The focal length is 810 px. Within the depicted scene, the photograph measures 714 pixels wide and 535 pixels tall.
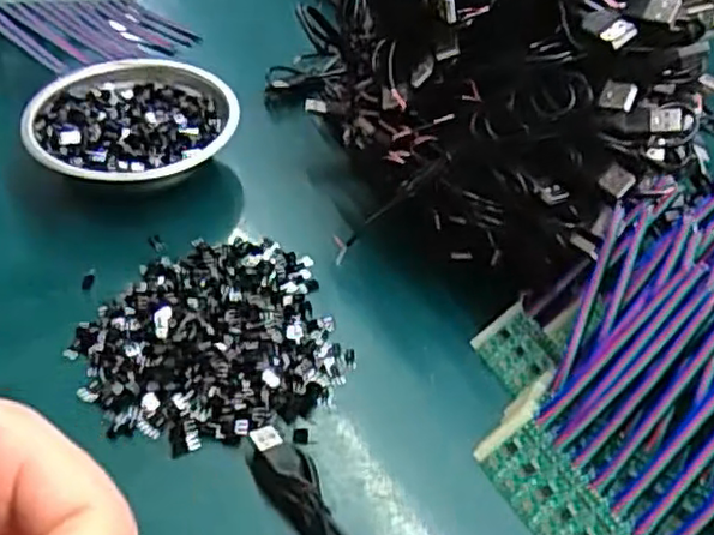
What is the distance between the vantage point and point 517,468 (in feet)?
1.21

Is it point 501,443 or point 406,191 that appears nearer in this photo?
point 501,443

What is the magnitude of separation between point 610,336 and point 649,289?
0.03 metres

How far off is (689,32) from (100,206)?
340mm

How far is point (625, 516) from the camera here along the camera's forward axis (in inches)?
13.52

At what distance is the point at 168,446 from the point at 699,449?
22.8 centimetres

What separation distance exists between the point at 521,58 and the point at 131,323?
23.8 cm

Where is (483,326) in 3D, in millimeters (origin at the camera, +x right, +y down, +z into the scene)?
(66, 31, 432)

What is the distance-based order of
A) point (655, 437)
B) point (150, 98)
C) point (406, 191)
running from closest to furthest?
point (655, 437)
point (406, 191)
point (150, 98)

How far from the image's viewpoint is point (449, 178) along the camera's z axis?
413 millimetres

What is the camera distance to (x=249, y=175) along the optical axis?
1.797 ft

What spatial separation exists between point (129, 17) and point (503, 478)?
49.8 centimetres

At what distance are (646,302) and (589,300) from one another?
3.3 centimetres

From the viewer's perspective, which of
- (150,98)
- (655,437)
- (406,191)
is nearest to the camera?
(655,437)

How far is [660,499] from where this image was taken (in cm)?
33.9

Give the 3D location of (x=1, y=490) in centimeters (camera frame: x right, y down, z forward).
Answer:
(-8.1, 5.1, 18.9)

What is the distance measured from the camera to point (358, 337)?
0.43 metres

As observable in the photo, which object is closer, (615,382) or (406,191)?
(615,382)

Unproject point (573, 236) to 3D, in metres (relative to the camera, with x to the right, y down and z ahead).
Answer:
(0.101, -0.015, 0.382)

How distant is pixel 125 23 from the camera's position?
661 millimetres

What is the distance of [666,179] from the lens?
40.0 centimetres

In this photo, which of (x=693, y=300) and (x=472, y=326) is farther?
(x=472, y=326)

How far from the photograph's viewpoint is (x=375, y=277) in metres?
0.46
